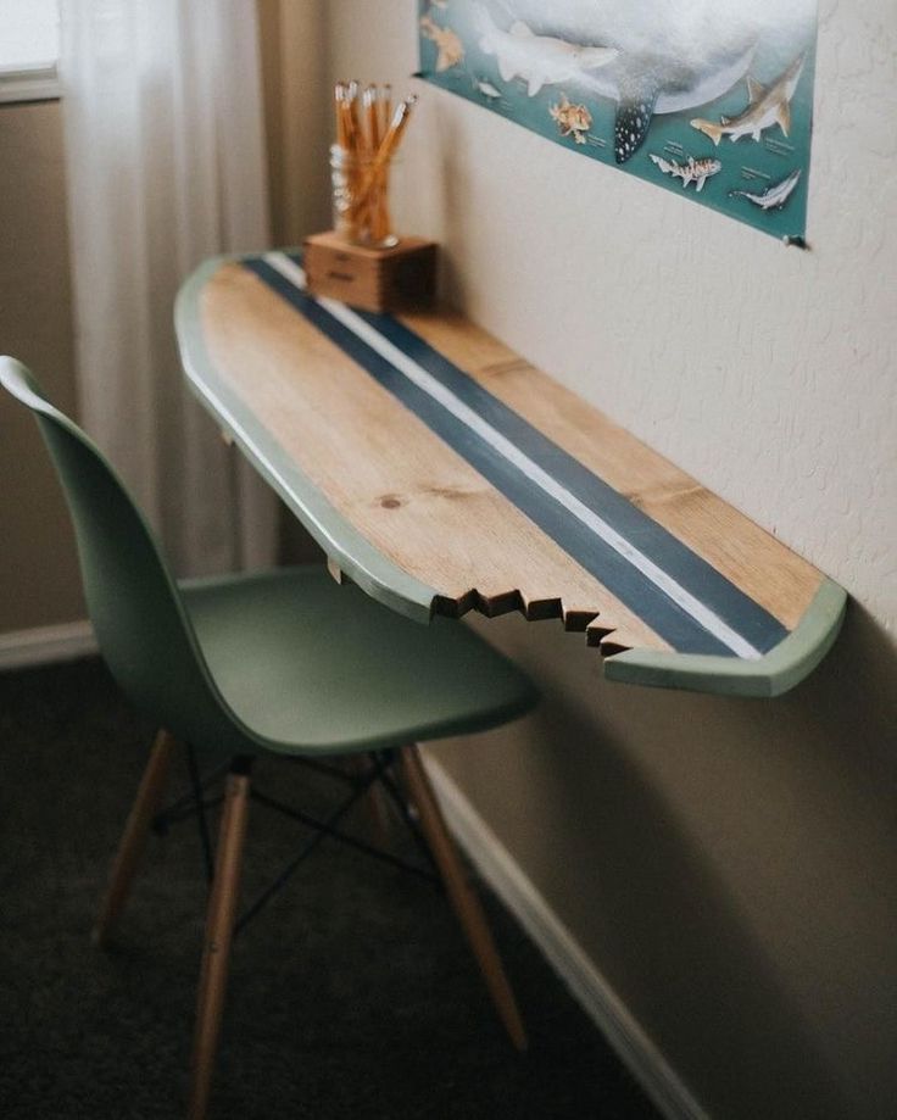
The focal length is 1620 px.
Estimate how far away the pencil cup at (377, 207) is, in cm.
237.1
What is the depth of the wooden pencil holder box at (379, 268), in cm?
236.5
